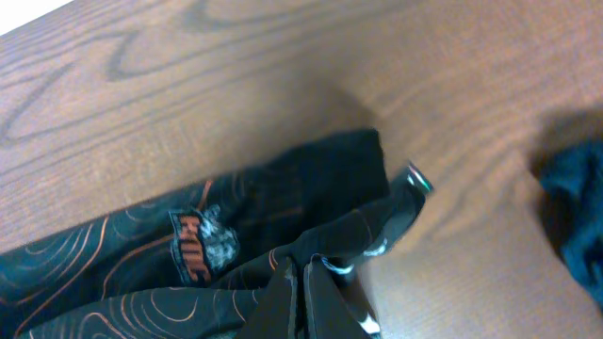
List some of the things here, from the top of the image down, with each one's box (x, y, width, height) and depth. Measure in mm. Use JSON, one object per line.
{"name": "dark blue cloth", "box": [0, 129, 432, 209], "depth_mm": 257}
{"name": "dark blue cloth", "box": [541, 142, 62, 165], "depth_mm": 208}

